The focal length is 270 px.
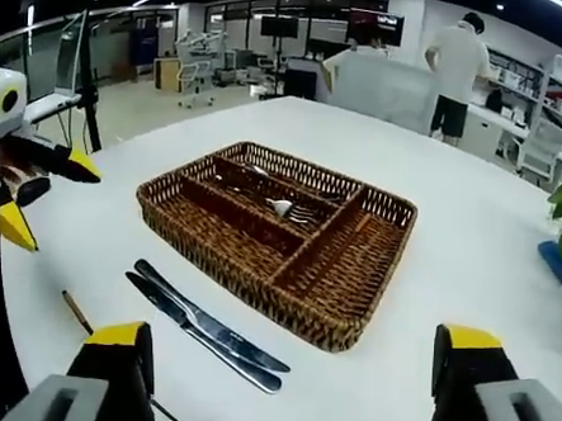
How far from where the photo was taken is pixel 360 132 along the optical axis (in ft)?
2.81

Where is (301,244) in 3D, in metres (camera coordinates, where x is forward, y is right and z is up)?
(0.311, 0.024, -0.039)

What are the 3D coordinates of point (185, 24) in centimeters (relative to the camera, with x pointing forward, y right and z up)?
(504.2, -234.9, 448.4)

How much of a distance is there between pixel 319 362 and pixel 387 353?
0.07m

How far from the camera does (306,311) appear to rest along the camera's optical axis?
22.7 cm

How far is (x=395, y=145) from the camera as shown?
787 millimetres

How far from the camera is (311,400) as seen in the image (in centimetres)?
19.6

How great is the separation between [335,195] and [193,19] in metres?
6.93

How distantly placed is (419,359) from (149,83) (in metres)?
6.63

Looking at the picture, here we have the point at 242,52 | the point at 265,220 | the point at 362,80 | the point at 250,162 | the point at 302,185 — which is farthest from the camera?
the point at 242,52

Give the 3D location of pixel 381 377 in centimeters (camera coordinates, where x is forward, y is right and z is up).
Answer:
(21.4, 9.7, -16.6)

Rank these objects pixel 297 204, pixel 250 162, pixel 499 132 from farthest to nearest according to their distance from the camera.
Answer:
pixel 499 132 > pixel 250 162 > pixel 297 204

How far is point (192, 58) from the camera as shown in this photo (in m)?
3.75

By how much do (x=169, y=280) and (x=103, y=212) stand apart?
0.21m

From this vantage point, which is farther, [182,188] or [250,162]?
[250,162]

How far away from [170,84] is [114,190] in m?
4.63

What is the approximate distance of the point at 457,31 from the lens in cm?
141.2

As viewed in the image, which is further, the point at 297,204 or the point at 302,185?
the point at 302,185

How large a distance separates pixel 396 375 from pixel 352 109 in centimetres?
106.4

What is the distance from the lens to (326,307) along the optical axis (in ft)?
0.91

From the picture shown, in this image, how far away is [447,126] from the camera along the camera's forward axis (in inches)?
80.93

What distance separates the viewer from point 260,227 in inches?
13.44

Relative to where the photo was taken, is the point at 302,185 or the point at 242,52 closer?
the point at 302,185
